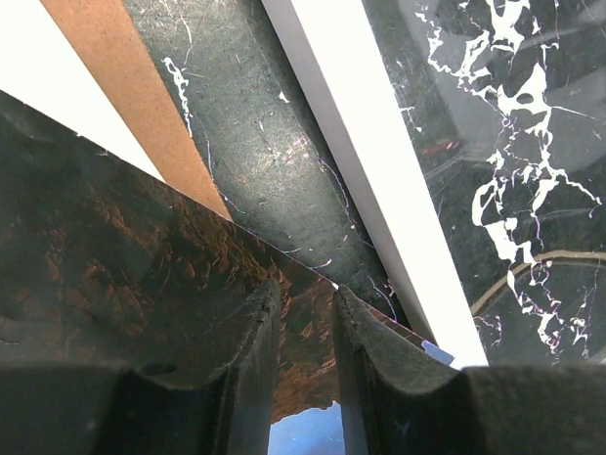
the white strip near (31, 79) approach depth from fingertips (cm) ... 3
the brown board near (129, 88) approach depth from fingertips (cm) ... 3
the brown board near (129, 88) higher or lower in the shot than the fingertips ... higher
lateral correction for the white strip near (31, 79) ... left
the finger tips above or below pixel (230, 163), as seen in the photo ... below
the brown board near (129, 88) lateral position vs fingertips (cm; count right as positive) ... -5
